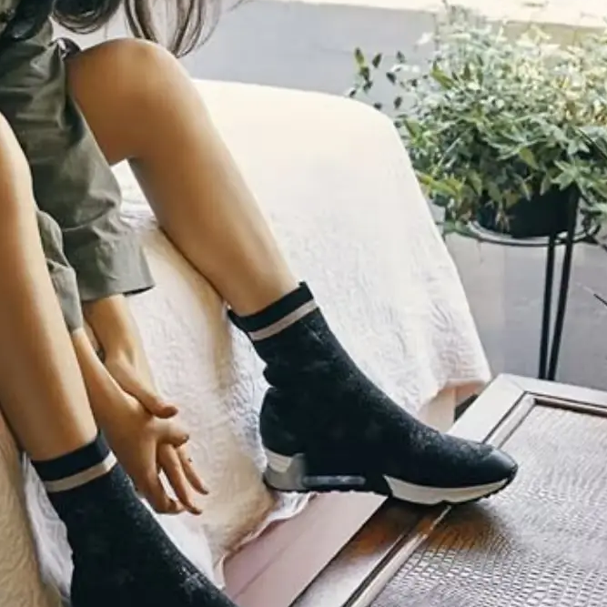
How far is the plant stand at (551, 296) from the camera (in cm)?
243.0
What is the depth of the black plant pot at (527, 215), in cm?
236.7
